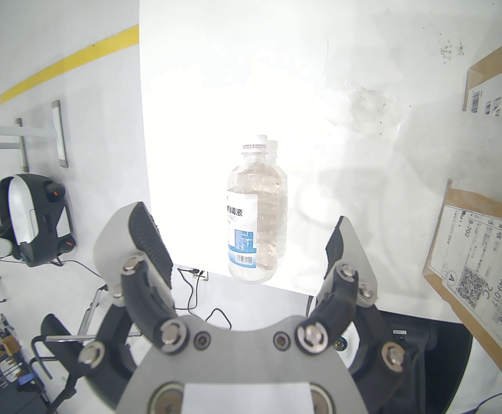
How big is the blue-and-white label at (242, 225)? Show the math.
Real span ≈ 8.8 cm
Endpoints: (242, 193), (242, 266)
Span in the image = 266 - 193 = 73 px
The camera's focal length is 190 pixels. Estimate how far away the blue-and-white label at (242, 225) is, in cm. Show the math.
Depth = focal length * real span / span in the image = 190 * 8.8 / 73 = 22.9 cm
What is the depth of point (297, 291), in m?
0.278
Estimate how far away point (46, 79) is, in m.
1.242
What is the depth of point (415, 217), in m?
0.208
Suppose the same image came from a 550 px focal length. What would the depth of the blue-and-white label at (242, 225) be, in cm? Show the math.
Depth = focal length * real span / span in the image = 550 * 8.8 / 73 = 66.3 cm
